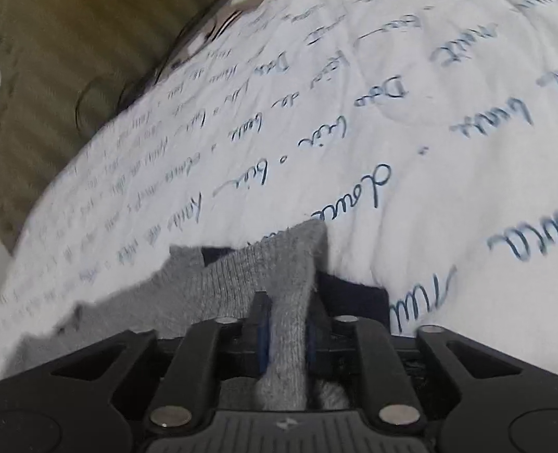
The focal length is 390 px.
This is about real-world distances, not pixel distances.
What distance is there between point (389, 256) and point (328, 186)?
0.061 m

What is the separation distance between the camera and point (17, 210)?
862mm

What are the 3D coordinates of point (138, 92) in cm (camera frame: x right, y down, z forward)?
(-39.8, -37.4, 100.2)

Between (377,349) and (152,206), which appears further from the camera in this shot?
(152,206)

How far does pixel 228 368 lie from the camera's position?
9.0 centimetres

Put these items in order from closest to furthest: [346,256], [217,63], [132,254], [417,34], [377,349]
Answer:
[377,349]
[346,256]
[417,34]
[132,254]
[217,63]

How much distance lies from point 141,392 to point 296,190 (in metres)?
0.161

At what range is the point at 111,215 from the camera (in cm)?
41.0

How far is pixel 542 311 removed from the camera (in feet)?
0.321

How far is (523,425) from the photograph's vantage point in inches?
1.94

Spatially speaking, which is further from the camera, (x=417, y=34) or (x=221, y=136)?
(x=221, y=136)

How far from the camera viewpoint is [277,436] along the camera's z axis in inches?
2.12

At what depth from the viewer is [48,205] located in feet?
2.335

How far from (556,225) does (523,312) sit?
0.032 meters

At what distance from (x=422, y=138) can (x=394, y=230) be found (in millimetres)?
50

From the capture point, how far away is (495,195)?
0.424 ft

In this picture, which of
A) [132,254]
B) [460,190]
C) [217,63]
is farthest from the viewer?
[217,63]

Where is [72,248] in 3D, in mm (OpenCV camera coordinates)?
(-270, 31, 459)

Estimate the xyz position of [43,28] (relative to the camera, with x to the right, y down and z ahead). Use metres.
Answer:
(-0.637, -0.521, 0.803)

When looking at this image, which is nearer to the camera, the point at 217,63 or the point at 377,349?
the point at 377,349

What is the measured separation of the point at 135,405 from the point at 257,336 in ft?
0.126

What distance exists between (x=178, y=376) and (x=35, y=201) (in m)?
1.033

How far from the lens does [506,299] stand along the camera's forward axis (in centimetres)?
10.9
